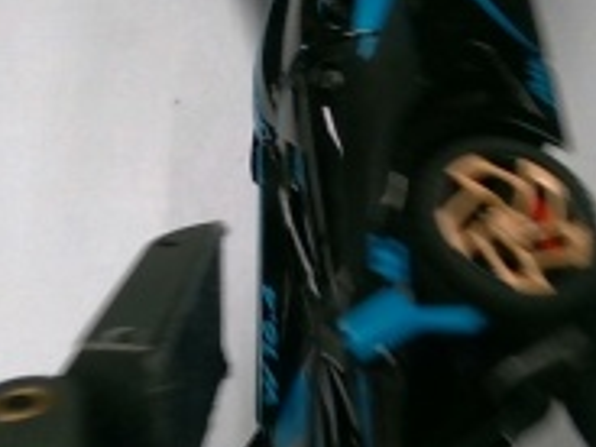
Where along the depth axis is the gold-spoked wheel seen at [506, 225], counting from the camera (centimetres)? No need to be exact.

6cm, roughly.

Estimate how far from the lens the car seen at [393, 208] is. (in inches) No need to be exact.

3in, roughly.

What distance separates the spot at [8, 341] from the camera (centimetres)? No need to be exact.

Around 15cm.

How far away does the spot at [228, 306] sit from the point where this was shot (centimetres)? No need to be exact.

14cm or so.

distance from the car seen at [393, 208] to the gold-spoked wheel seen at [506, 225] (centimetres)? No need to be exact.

About 1cm, straight-line.

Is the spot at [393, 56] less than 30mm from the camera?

Nope

